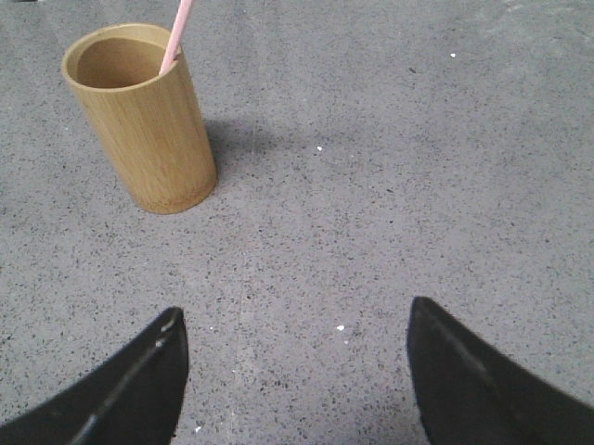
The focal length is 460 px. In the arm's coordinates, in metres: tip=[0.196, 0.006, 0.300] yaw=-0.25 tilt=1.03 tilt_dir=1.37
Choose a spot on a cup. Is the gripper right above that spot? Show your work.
Cup: pixel (143, 113)
Spot straight below the gripper: below the image
Error right in the image ~ -0.108 m
Error up in the image ~ 0.190 m
Image right, in the arm's axes = (cos(yaw), sin(yaw)) = (cos(-0.25), sin(-0.25)) = (0.969, -0.247)
Image up, in the arm's axes = (-sin(yaw), cos(yaw)) = (0.247, 0.969)
Move = error right * image right + error up * image up = -0.108 * (0.969, -0.247) + 0.190 * (0.247, 0.969) = (-0.058, 0.211) m
Goal = tip + move = (0.196, 0.006) + (-0.058, 0.211) = (0.138, 0.217) m
Distance to move = sqrt((-0.058)**2 + 0.211**2) = 0.219 m
Lined up (within 0.02 m)? 0.219 >= 0.02, so no
